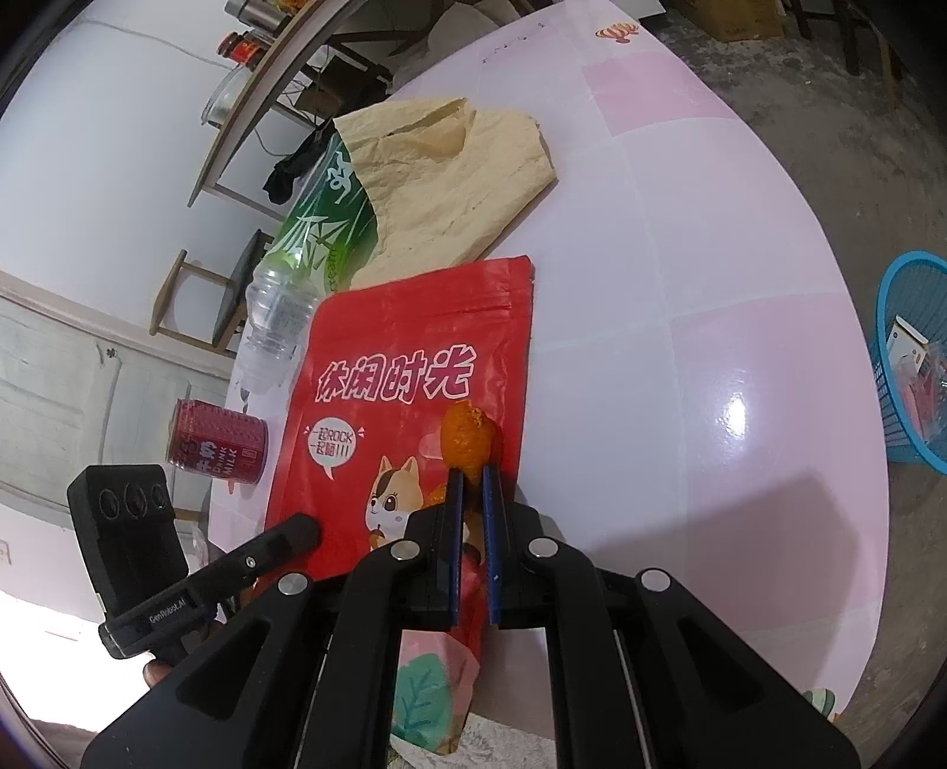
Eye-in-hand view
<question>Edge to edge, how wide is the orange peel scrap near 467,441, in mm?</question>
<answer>approx. 22 mm</answer>
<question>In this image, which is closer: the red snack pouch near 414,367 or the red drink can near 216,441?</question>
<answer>the red snack pouch</answer>
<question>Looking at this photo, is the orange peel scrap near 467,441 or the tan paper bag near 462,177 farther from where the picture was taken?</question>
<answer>the tan paper bag</answer>
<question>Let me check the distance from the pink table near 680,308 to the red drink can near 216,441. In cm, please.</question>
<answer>approx. 32.1 cm</answer>
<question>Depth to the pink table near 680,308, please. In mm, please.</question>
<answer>approx. 103 mm</answer>
